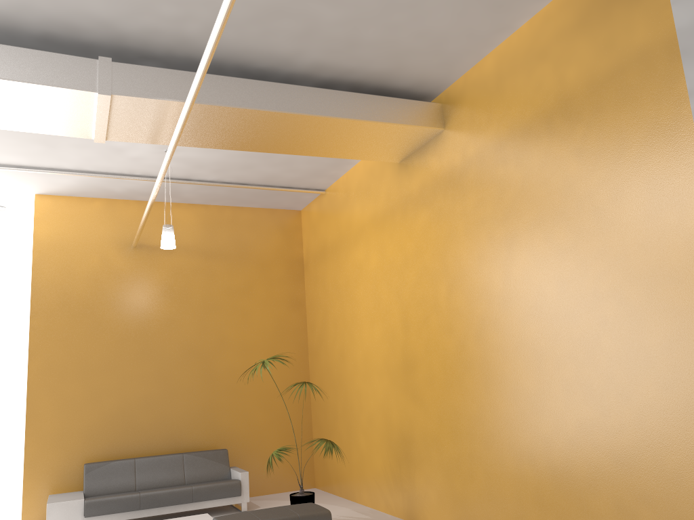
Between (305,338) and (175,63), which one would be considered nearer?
(175,63)

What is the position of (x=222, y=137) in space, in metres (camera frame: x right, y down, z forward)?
(-1.24, -1.22, 5.98)

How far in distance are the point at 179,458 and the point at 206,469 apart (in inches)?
15.8

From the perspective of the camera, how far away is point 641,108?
13.4ft

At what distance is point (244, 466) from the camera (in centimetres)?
898

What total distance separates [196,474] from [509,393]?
4.92 meters

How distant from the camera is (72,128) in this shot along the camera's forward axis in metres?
5.52

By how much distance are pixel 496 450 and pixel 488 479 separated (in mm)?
303

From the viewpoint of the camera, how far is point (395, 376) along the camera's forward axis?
711cm

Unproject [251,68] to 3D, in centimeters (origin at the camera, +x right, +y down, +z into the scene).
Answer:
(-89, -179, 562)

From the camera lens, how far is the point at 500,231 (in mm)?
5406

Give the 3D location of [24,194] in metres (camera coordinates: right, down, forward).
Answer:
(-4.60, -0.93, 8.59)

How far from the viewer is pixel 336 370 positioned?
8.71 meters

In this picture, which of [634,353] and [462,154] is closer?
[634,353]

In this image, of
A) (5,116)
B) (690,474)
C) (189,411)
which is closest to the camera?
(690,474)

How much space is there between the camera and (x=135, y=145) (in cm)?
717

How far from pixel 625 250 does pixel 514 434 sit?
192cm

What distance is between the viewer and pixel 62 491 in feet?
26.1

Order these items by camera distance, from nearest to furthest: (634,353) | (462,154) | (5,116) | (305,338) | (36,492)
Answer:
(634,353)
(5,116)
(462,154)
(36,492)
(305,338)

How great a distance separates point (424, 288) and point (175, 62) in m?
3.38

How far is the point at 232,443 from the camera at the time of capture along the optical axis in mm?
8983

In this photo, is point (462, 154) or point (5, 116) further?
point (462, 154)

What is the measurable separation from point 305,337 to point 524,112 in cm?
573
